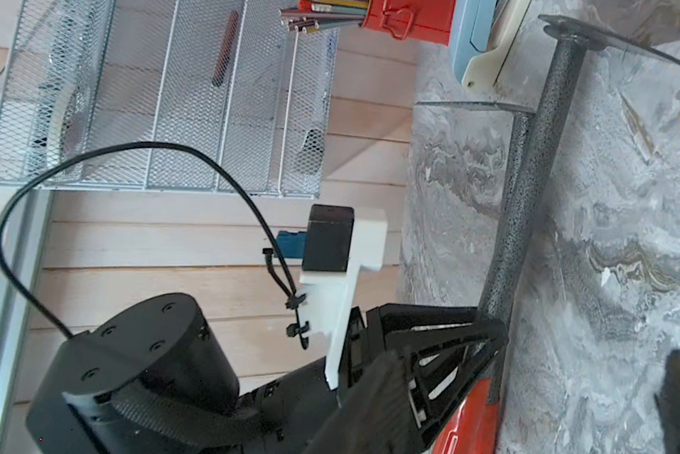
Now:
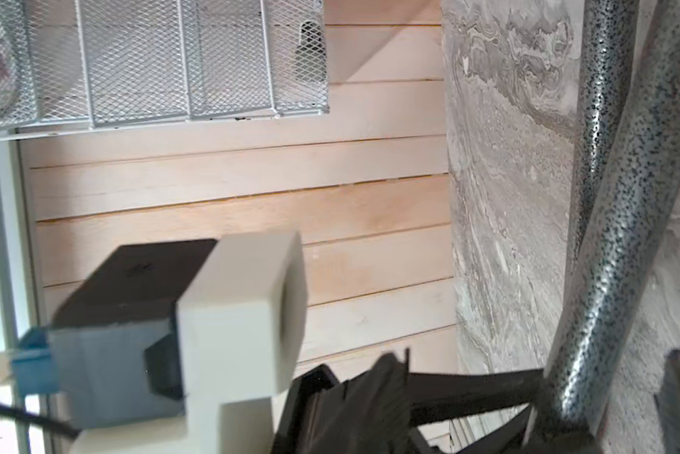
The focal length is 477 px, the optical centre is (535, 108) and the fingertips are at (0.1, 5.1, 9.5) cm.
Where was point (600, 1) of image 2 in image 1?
[518, 139]
